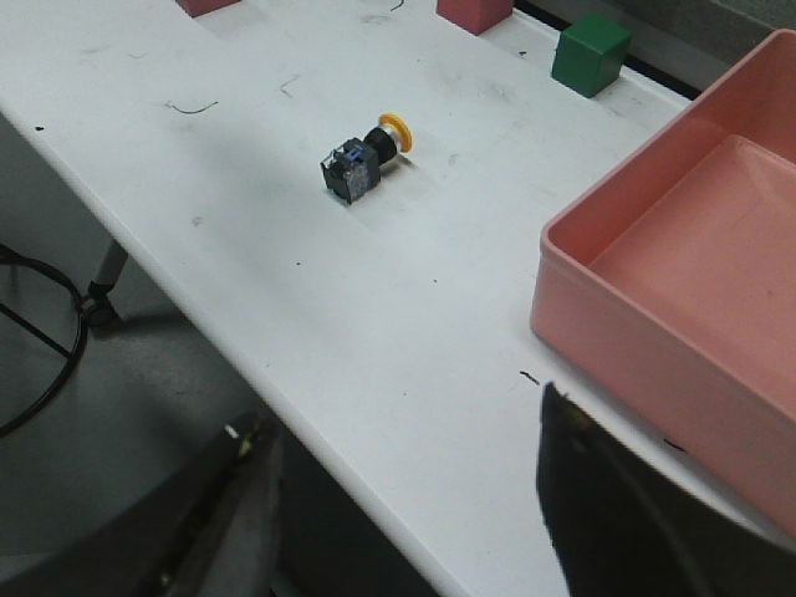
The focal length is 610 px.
gripper approach offset of the pink bin located at 667,280	33.5 cm
the pink bin located at 667,280 lateral offset from jaws	Right 19.8 cm
